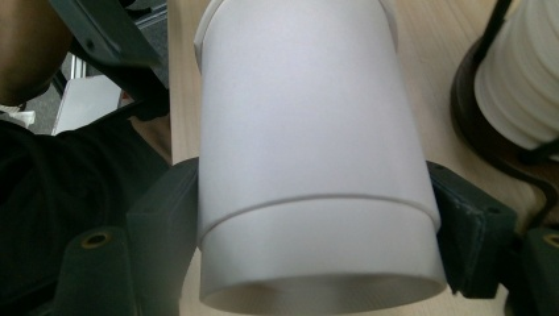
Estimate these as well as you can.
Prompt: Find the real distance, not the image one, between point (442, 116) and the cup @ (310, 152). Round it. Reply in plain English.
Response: A string stretched from point (442, 116) to the cup @ (310, 152) would measure 15 cm.

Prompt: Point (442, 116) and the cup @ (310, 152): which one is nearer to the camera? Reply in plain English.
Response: In this photo, of point (442, 116) and the cup @ (310, 152), the one closer to the camera is the cup @ (310, 152).

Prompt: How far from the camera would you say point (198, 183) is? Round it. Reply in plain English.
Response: Point (198, 183) appears at a camera distance of 8 cm.

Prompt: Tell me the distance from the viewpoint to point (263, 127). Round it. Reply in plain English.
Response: The camera is separated from point (263, 127) by 6 cm.

